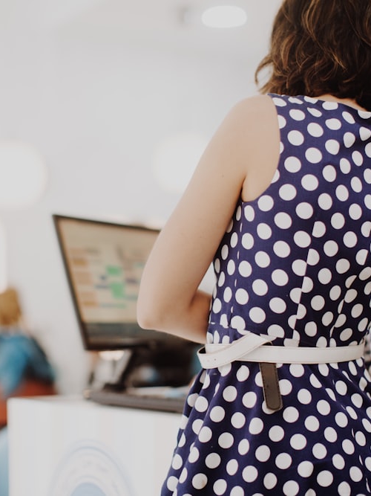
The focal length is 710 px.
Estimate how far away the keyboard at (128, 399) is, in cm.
154.1
